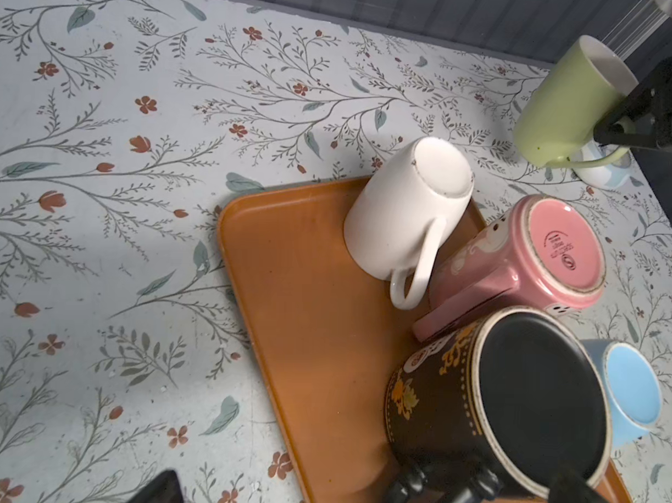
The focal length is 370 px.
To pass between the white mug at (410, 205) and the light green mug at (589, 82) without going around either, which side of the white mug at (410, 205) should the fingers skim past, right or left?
right
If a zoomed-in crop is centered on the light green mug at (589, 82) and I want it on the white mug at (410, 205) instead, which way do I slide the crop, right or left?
left
